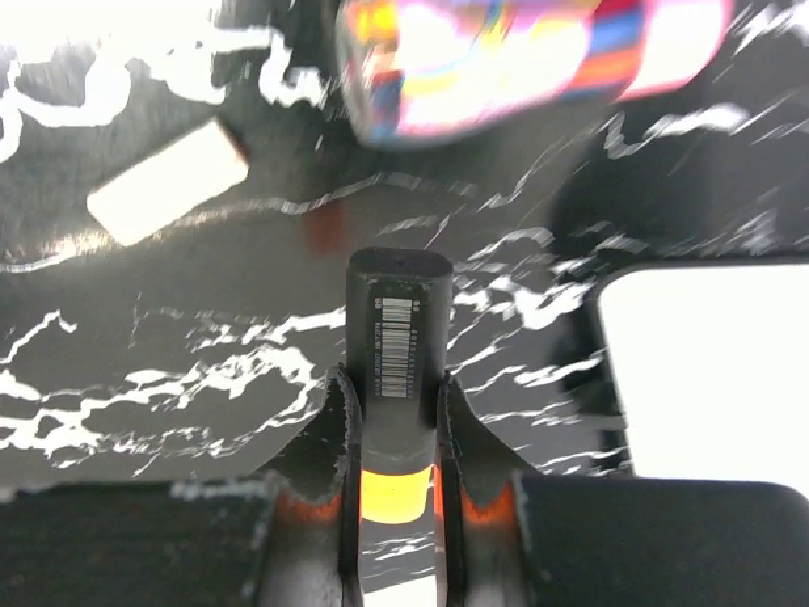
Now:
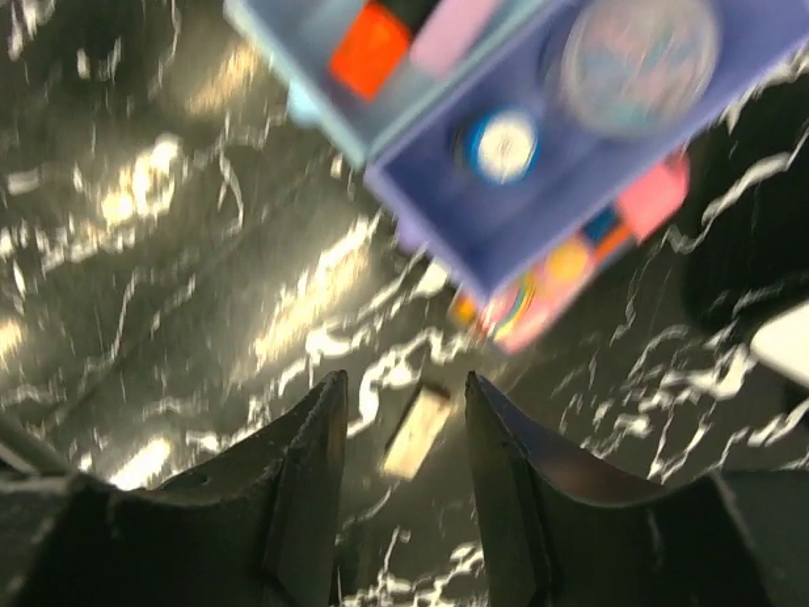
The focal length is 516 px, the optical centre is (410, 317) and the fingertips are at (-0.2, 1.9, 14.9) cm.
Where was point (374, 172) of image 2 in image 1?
out of view
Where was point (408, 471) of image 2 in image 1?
[125, 231]
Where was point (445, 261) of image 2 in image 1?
out of view
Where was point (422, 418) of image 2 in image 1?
[190, 164]
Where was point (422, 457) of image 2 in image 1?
[163, 221]
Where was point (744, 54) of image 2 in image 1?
out of view
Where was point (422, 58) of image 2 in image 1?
out of view
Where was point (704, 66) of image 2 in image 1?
out of view
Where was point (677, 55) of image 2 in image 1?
out of view
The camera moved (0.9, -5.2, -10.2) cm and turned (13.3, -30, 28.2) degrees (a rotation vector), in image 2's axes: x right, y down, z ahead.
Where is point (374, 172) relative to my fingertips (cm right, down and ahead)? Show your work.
Same point in image 1: out of view, so can't triangulate
Depth ≈ 19.7 cm
Right of the camera = (x − centre x) × depth ÷ focal length = (374 − 410) × 19.7 ÷ 516 = -1.4 cm
Down from the camera = (y − centre y) × depth ÷ focal length = (172 − 317) × 19.7 ÷ 516 = -5.5 cm
From the fingertips = (right, down, depth) − fingertips = (-1.4, -5.5, 19.7) − (-0.2, 1.9, 14.9) = (-1.2, -7.4, 4.8) cm
If I closed now, would that point be between the fingertips? no
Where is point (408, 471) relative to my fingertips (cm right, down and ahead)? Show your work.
Same point in image 1: (125, 231)
Lens distortion: small
With the camera's turn undone = (125, 231) rotated by (-13.3, 30, -28.2) degrees = (432, 419)
Parallax in y = 419 − 471 = -52 px
Pixels from centre = 419 − 317 = 102 px
Depth = (focal length × move down − pixels from centre × move ahead) ÷ parallax = (516 × (-5.2) − 102 × (-10.2)) ÷ (-52) = (-2683.2 − (-1040.4)) ÷ (-52) = -1642.8 ÷ (-52) = 31.6 cm
Right of the camera = (x − centre x) × depth ÷ focal length = (408 − 410) × 31.6 ÷ 516 = -0.1 cm
Down from the camera = (y − centre y) × depth ÷ focal length = (471 − 317) × 31.6 ÷ 516 = 9.4 cm
From the fingertips = (right, down, depth) − fingertips = (-0.1, 9.4, 31.6) − (-0.2, 1.9, 14.9) = (0.1, 7.5, 16.7) cm
If I closed now, would that point be between the fingertips? no
